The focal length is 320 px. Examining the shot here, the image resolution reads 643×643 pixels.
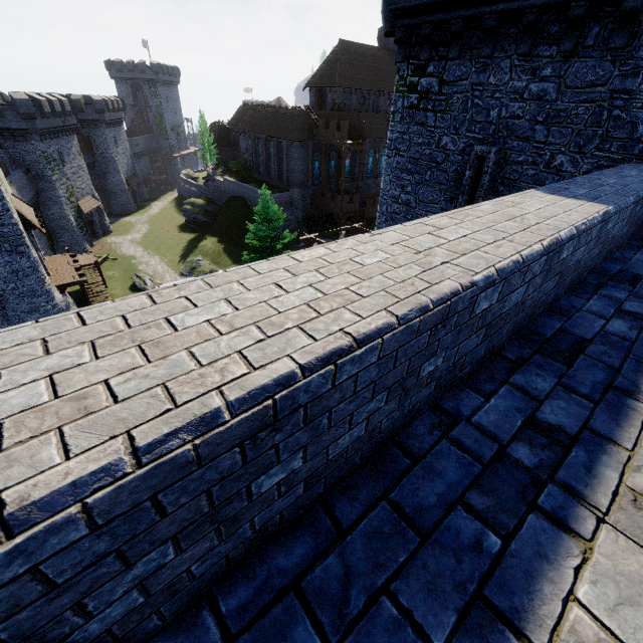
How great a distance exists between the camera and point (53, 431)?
0.92m

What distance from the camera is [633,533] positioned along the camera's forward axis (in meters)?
1.73

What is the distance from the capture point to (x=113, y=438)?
91 centimetres

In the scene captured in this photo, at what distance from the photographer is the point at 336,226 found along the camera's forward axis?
45.7 metres

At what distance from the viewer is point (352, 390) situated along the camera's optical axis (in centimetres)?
145

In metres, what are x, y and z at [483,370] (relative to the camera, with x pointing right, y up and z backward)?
(1.40, -0.42, -2.77)

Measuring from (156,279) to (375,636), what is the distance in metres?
41.6

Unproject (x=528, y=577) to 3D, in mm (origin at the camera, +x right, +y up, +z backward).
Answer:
(989, -1219, -1532)

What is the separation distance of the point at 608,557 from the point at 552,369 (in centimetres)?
151

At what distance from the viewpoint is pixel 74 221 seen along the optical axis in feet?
137

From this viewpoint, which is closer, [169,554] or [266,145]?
[169,554]

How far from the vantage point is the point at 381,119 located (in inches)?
1948

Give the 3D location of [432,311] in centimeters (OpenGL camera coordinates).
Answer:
(56, 5, -163)

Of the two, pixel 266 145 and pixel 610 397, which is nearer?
pixel 610 397

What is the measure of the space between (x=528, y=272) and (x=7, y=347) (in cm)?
307

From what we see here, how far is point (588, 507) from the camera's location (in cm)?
181

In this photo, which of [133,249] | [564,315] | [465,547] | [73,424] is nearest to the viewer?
[73,424]

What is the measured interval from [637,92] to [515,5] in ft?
11.7

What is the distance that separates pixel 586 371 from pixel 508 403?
0.95 meters

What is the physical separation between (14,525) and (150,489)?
0.92 ft

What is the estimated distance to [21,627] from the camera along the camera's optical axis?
2.77ft

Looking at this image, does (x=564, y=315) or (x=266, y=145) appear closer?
(x=564, y=315)

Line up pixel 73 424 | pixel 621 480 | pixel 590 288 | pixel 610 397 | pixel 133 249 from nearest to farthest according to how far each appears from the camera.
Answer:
pixel 73 424 → pixel 621 480 → pixel 610 397 → pixel 590 288 → pixel 133 249
